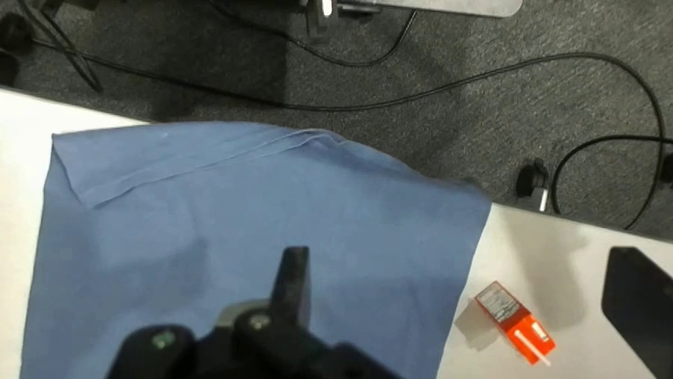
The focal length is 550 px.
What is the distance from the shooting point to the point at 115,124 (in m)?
0.551

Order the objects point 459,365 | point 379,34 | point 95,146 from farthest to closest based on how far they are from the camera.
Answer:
1. point 379,34
2. point 459,365
3. point 95,146

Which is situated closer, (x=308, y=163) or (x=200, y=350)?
(x=200, y=350)

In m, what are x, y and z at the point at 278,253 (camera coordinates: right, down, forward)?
(-0.061, 0.068, 0.580)

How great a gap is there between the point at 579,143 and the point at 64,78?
122.0 cm

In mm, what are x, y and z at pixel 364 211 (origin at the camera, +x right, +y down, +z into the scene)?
(29, 23, 574)

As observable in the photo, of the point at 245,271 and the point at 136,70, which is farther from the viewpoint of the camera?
the point at 136,70

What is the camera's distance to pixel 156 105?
4.200ft

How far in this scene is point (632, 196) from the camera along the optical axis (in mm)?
1335

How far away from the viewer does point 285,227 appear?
57.6 cm

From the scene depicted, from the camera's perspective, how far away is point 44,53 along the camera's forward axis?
1277 mm

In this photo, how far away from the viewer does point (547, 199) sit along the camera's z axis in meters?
1.328

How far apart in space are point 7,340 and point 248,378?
584 mm

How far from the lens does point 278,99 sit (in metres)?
1.275

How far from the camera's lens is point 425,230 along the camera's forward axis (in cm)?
57.5

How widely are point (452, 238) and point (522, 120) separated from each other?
2.656ft

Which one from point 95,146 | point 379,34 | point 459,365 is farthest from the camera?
point 379,34

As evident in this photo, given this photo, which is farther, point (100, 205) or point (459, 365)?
point (459, 365)

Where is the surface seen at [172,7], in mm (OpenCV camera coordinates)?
(-364, -406, 1235)

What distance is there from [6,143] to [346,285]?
0.369 m

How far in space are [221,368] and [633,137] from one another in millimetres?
1406

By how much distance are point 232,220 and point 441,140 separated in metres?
0.815

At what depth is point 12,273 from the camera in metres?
0.571
